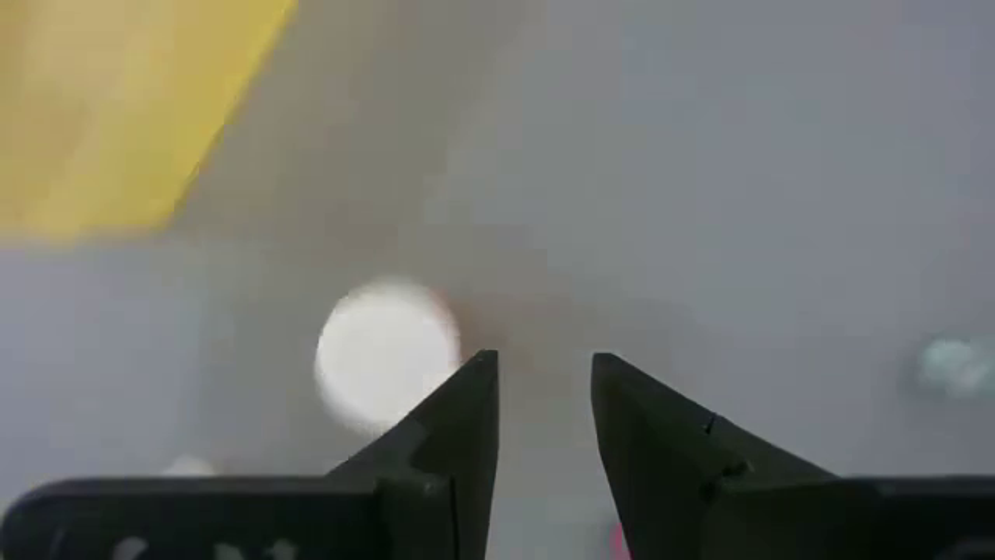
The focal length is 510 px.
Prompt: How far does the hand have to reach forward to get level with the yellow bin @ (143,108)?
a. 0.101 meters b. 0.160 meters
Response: a

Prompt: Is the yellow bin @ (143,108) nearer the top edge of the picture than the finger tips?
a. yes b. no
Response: a

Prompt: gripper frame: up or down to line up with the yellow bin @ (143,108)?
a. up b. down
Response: a

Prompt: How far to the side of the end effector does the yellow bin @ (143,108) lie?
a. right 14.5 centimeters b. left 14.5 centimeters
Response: b

